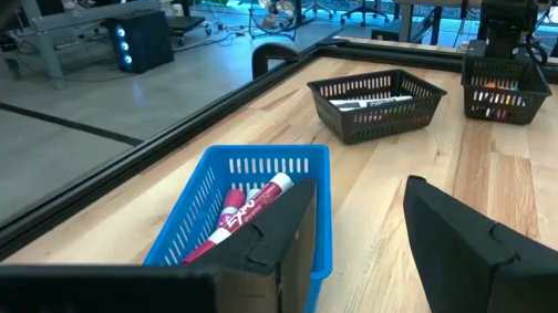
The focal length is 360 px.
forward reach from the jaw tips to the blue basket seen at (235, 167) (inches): 8.1
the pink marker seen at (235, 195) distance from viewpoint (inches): 12.8
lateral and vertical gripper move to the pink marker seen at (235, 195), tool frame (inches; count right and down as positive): (-3.8, 4.3)
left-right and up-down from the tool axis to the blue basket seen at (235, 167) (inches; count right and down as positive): (-3.9, 3.5)
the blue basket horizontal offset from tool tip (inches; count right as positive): -3.9
